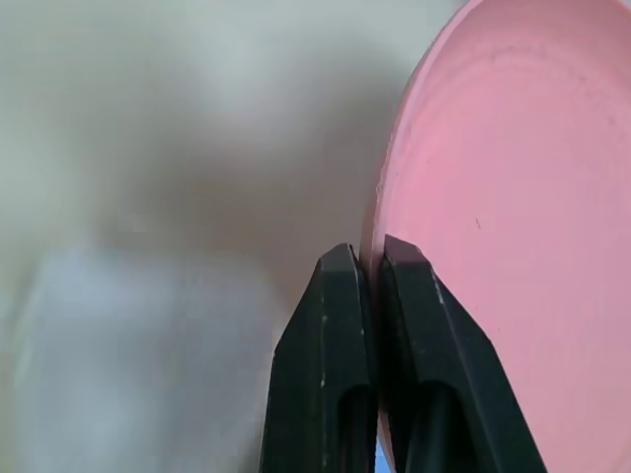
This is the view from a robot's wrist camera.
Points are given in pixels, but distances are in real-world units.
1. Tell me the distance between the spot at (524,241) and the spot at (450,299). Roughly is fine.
approximately 90 mm
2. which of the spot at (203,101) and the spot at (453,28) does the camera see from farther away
the spot at (203,101)
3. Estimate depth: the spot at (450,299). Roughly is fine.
approximately 72 mm
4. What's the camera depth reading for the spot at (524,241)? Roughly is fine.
approximately 147 mm
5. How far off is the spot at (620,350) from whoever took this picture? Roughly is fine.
approximately 171 mm
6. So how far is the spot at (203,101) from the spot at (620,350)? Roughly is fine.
approximately 210 mm
